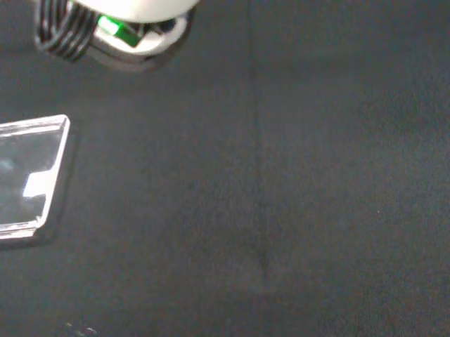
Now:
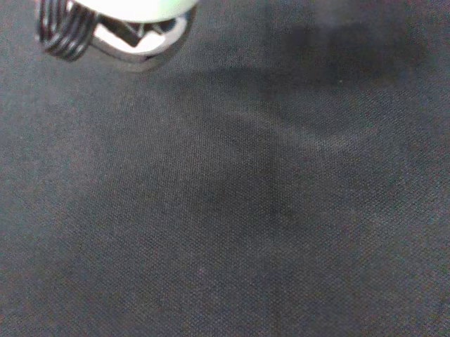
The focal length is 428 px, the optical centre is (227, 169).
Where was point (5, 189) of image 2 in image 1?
[109, 275]
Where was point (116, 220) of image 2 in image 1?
[179, 292]
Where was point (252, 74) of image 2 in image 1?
[253, 198]
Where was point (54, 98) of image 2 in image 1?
[133, 215]
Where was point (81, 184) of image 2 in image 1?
[156, 270]
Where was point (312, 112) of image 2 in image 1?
[290, 222]
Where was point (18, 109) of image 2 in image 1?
[111, 223]
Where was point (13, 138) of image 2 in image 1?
[110, 242]
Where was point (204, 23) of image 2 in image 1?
[223, 164]
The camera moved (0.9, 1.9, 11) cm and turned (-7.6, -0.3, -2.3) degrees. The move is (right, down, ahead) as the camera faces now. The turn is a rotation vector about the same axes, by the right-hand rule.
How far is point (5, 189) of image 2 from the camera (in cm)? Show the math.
In image 1: (109, 275)
Lens distortion: small
Corrected for the turn = (109, 275) rotated by (7.6, 0.3, 2.3) degrees = (111, 212)
Parallax in x = 111 - 5 = 106 px
Pixels from centre = 111 - 227 = -116 px
Depth = (focal length * move right - pixels from centre * move ahead) / parallax = (428 * 0.9 - (-116) * 11) / 106 = (385.2 - (-1276)) / 106 = 1661.2 / 106 = 15.7 cm
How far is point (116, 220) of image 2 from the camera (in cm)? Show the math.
In image 1: (179, 292)
Lens distortion: small
Corrected for the turn = (179, 292) rotated by (7.6, 0.3, 2.3) degrees = (179, 231)
Parallax in x = 179 - 116 = 63 px
Pixels from centre = 179 - 227 = -48 px
Depth = (focal length * move right - pixels from centre * move ahead) / parallax = (428 * 0.9 - (-48) * 11) / 63 = (385.2 - (-528)) / 63 = 913.2 / 63 = 14.5 cm
